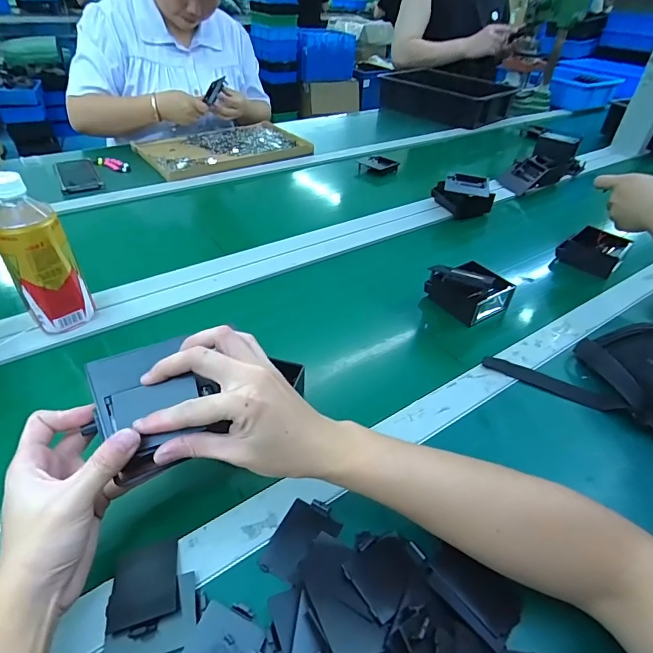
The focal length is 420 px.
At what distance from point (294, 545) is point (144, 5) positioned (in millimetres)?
1278

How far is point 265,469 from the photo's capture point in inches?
11.56

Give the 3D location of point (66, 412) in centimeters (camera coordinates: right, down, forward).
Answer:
(-19.2, 6.3, 30.7)

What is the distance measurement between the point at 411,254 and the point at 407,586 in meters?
0.563

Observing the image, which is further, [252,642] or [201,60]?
[201,60]

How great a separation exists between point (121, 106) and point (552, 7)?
1427mm

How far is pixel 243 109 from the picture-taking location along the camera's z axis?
1167 mm

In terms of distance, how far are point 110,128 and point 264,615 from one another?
118.9cm

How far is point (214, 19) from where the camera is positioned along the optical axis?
1.141 meters

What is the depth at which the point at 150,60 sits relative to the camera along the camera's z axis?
1.060 metres

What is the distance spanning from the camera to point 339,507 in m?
0.359

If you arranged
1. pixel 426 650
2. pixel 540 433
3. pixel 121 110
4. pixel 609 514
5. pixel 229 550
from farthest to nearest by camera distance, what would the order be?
pixel 121 110 > pixel 540 433 > pixel 229 550 > pixel 609 514 > pixel 426 650

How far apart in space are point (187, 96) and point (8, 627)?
110.2 centimetres

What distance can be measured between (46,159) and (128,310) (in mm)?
652

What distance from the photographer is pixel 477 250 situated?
852mm

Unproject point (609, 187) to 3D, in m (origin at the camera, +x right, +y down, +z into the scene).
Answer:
(0.452, -0.223, 0.665)

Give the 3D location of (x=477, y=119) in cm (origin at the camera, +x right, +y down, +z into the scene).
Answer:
(45.2, -61.9, 124.6)

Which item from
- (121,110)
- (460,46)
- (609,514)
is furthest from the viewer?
(460,46)

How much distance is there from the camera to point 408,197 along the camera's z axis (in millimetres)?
1981

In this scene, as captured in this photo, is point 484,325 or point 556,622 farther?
point 484,325

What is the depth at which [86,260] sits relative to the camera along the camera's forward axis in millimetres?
1205

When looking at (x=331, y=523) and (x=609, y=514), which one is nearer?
(x=609, y=514)

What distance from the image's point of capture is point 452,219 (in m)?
0.816
